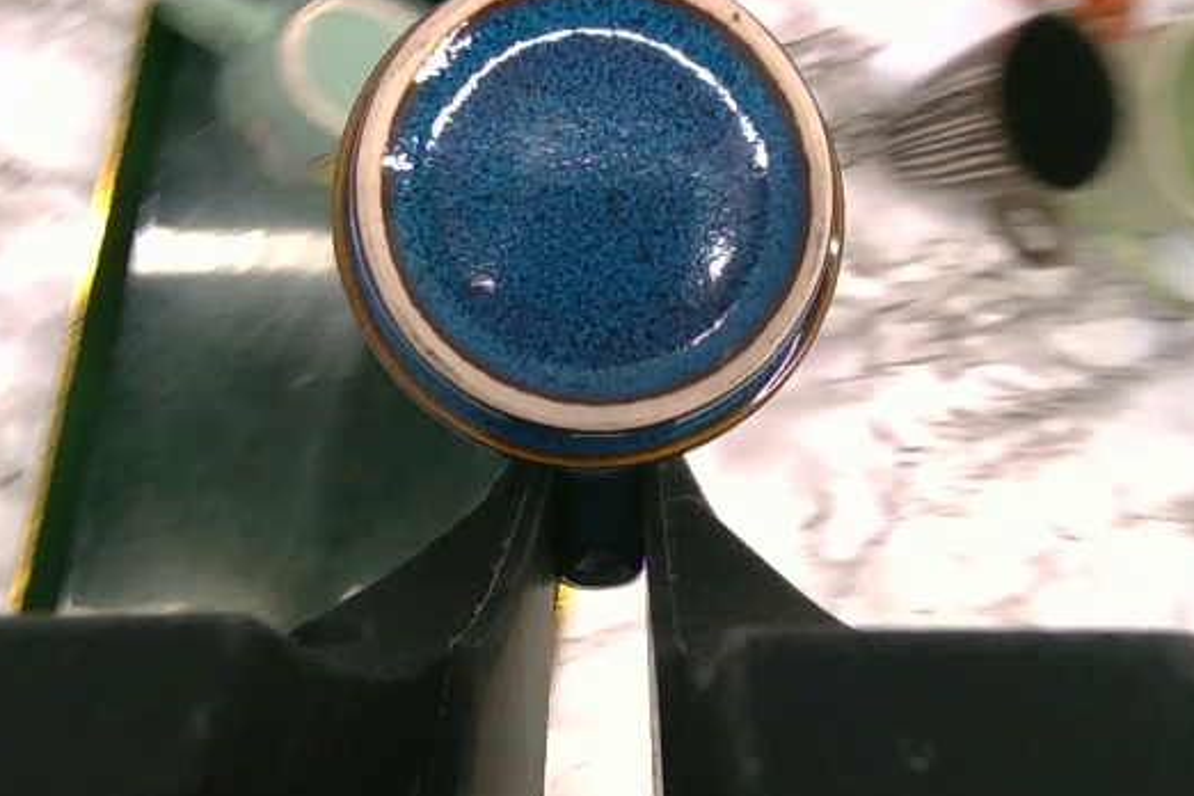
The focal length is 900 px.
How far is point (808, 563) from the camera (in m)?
0.402
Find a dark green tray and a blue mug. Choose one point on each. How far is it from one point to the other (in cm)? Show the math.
Dark green tray: pixel (241, 463), depth ≈ 32.1 cm
Blue mug: pixel (593, 197), depth ≈ 10.0 cm
Difference across the image ≈ 15.0 cm
Depth difference = 32.1 - 10.0 = 22.1 cm
Distance = sqrt(difference across the image^2 + depth difference^2) = sqrt(15.0^2 + 22.1^2) = 26.7 cm
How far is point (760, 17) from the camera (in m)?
0.382
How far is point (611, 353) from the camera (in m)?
0.100
